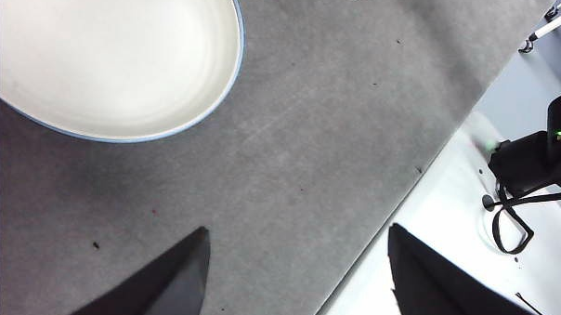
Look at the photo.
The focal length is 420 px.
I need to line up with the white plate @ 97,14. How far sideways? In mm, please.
left by 147 mm
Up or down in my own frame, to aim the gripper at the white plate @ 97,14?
up
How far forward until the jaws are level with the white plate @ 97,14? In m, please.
0.213 m
